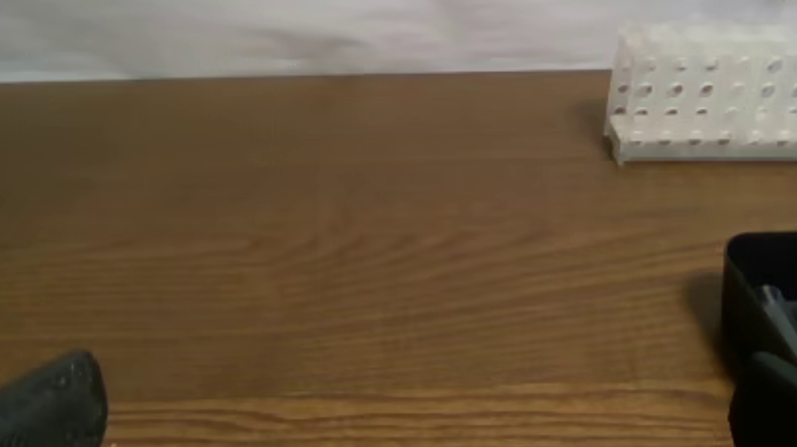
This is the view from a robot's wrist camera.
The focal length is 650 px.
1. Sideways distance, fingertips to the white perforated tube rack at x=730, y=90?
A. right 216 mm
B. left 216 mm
A.
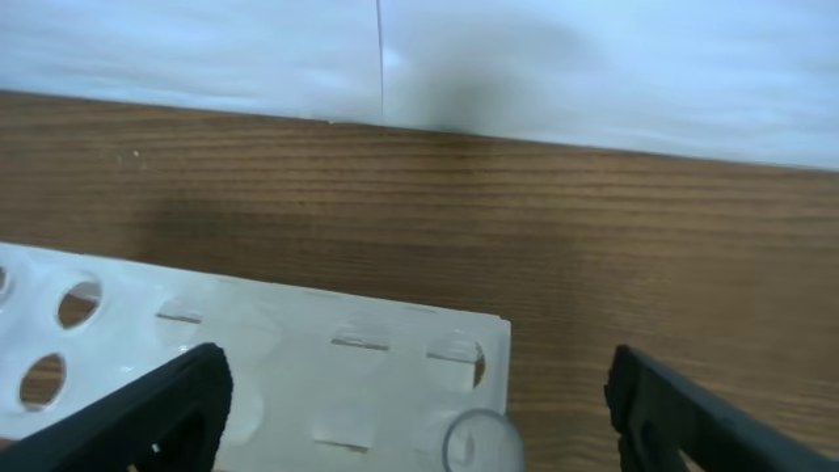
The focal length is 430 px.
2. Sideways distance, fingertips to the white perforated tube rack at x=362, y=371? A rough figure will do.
Left 19 mm
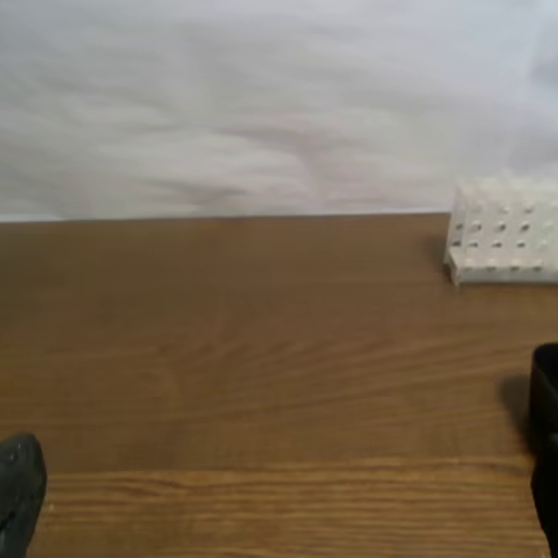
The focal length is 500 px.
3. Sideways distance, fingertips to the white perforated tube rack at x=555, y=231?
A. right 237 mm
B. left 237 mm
A.
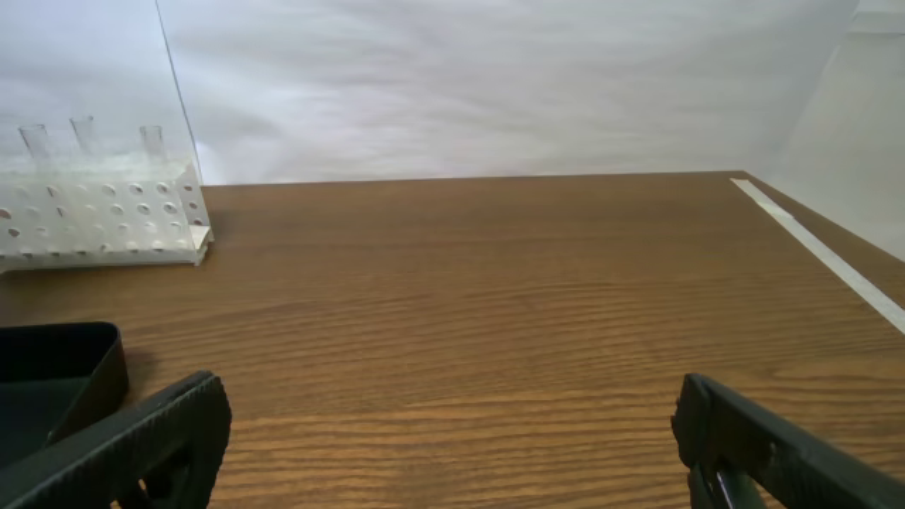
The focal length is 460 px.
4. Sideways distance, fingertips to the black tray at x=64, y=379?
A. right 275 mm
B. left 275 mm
B.
